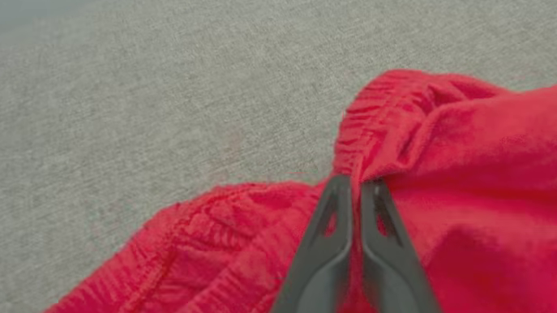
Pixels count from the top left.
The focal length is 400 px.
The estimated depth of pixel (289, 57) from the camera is 8 inches.
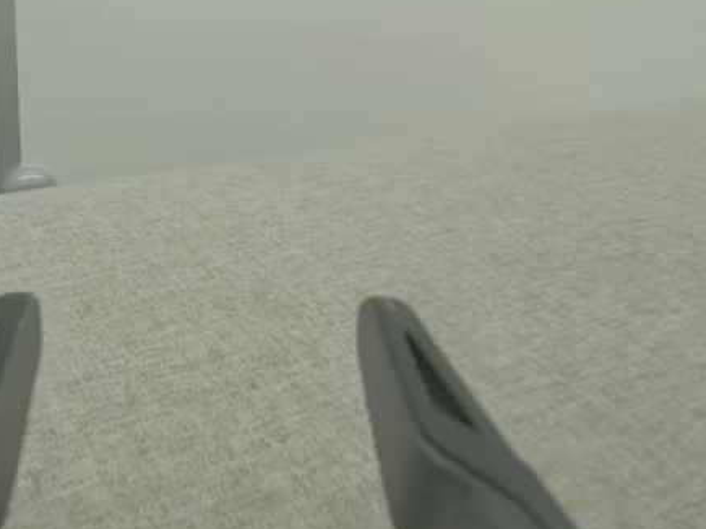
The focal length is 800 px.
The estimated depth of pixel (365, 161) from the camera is 12 inches.
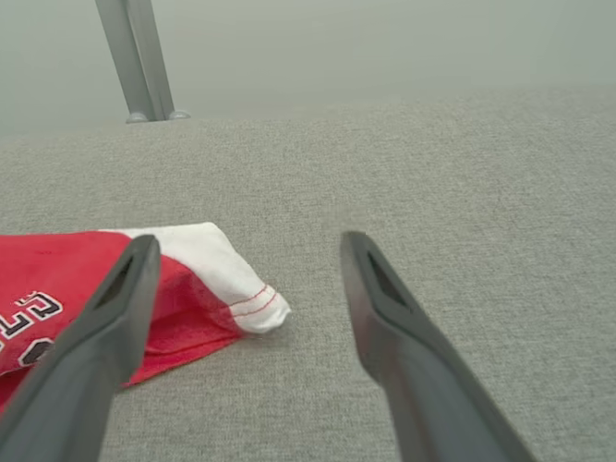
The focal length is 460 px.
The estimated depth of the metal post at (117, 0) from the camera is 23 inches.
